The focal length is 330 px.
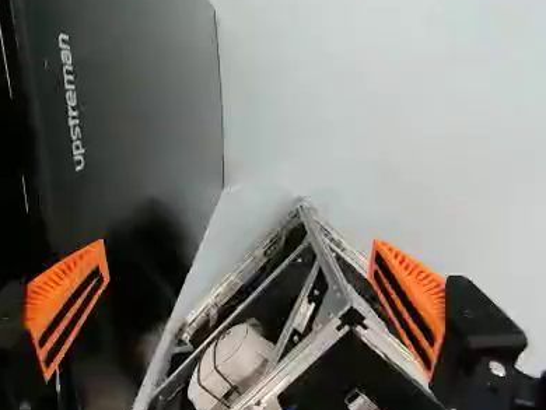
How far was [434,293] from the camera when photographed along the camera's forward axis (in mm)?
144

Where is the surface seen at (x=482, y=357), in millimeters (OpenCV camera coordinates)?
(69, 50, 124)

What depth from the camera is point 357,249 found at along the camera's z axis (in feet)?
3.263

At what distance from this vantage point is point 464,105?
914 millimetres

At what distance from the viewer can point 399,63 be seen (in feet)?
2.876

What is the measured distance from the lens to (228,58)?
831 mm

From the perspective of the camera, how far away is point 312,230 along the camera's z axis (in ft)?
2.215

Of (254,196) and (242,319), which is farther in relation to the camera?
(254,196)

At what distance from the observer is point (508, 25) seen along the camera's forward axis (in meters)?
0.866

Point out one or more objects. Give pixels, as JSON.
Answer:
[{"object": "dark door", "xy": [109, 35]}]

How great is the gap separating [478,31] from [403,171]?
39.2 centimetres

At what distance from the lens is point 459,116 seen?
0.921 m

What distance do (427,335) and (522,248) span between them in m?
1.098

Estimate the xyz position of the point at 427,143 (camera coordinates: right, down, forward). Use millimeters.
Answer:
(407, -167, 931)

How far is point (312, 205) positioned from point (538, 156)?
0.610 metres

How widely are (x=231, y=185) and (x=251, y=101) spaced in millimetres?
233

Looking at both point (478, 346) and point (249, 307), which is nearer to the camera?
point (478, 346)

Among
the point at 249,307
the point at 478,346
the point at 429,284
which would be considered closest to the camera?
the point at 478,346
